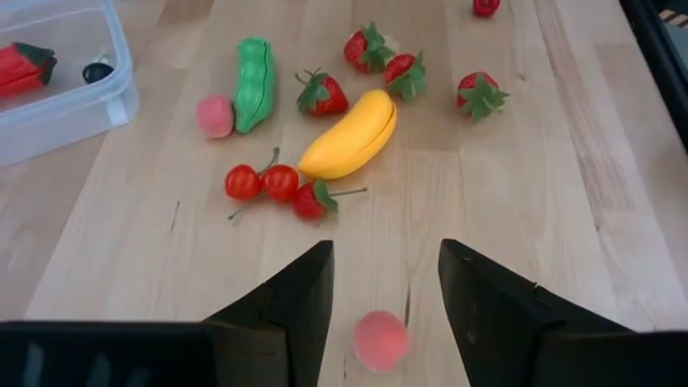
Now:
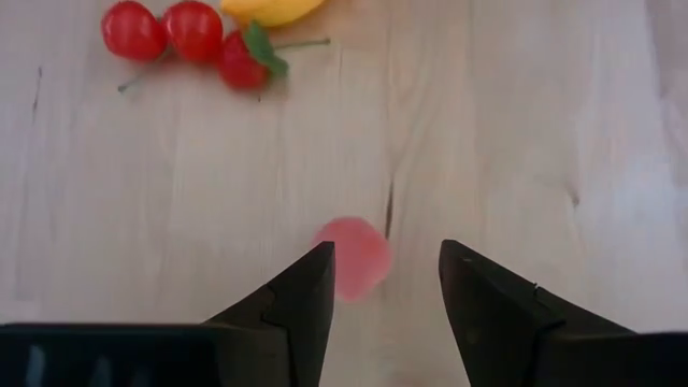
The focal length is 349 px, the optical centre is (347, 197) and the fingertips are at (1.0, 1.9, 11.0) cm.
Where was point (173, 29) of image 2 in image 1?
[268, 182]
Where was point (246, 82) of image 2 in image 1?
[311, 214]
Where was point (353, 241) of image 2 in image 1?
[383, 327]
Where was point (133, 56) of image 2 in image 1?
[240, 198]
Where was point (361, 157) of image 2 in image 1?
[387, 267]
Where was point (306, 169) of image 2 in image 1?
[349, 275]
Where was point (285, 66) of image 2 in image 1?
[336, 204]
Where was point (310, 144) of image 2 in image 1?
[352, 257]
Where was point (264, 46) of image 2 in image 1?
[324, 191]
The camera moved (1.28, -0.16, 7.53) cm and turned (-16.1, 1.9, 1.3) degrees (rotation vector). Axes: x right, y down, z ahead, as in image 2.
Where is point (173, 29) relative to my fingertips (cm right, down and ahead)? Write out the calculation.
In image 1: (268, 182)
Lens distortion: small
Corrected for the turn = (268, 182) rotated by (16.1, -1.9, -1.3) degrees = (250, 81)
Parallax in x = 250 - 173 = 77 px
Pixels from centre = 250 - 347 = -97 px
Depth = (focal length * move right - pixels from centre * move ahead) / parallax = (349 * 1.28 - (-97) * 7.53) / 77 = (446.72 - (-730.41)) / 77 = 1177.13 / 77 = 15.3 cm
Right of the camera = (x - centre x) * depth / focal length = (173 - 347) * 15.3 / 349 = -7.6 cm
Down from the camera = (y - centre y) * depth / focal length = (29 - 197) * 15.3 / 349 = -7.4 cm
Offset = (right, down, depth) - fingertips = (-7.6, -7.4, 15.3) - (1.0, 1.9, 11.0) = (-8.6, -9.3, 4.3) cm
Would the fingertips close on that exact spot? no
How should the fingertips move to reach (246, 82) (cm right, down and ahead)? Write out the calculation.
In image 1: (311, 214)
Lens distortion: small
Corrected for the turn = (311, 214) rotated by (16.1, -1.9, -1.3) degrees = (297, 115)
Parallax in x = 297 - 246 = 51 px
Pixels from centre = 297 - 347 = -50 px
Depth = (focal length * move right - pixels from centre * move ahead) / parallax = (349 * 1.28 - (-50) * 7.53) / 51 = (446.72 - (-376.5)) / 51 = 823.22 / 51 = 16.1 cm
Right of the camera = (x - centre x) * depth / focal length = (246 - 347) * 16.1 / 349 = -4.7 cm
Down from the camera = (y - centre y) * depth / focal length = (82 - 197) * 16.1 / 349 = -5.3 cm
Offset = (right, down, depth) - fingertips = (-4.7, -5.3, 16.1) - (1.0, 1.9, 11.0) = (-5.7, -7.2, 5.1) cm
Would the fingertips close on that exact spot? no
